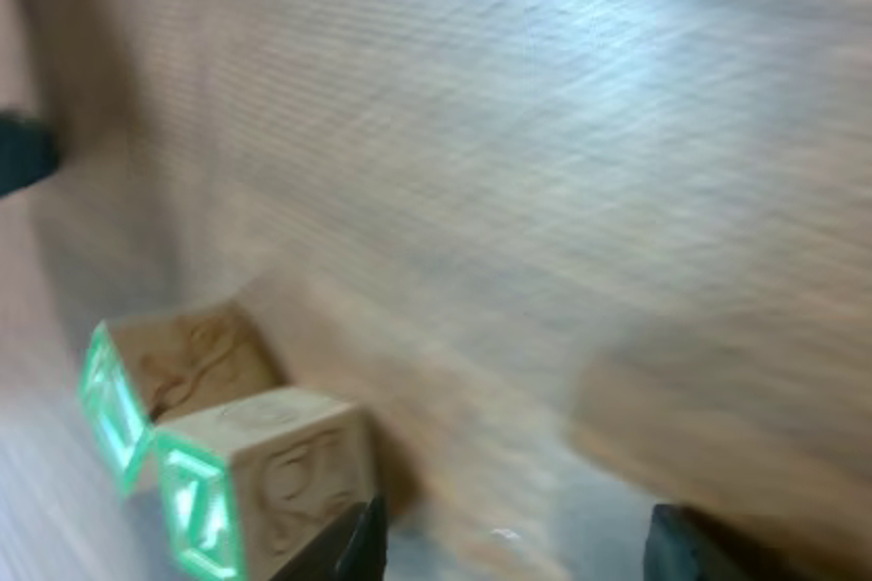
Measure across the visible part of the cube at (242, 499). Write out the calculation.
Real size ≈ 3.9 cm
Opposite edges: (169, 521), (370, 463)
Size in pixels = √((370 - 169)² + (521 - 463)²) = 209 px
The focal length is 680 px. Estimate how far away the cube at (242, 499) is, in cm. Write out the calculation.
Distance from the camera = focal length × real size / size in pixels = 680 × 3.9 / 209 = 12.7 cm
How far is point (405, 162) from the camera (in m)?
0.116
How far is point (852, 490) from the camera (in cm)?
7.9
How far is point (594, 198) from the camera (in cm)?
9.4
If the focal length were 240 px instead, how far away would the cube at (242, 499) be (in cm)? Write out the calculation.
Distance from the camera = focal length × real size / size in pixels = 240 × 3.9 / 209 = 4.5 cm
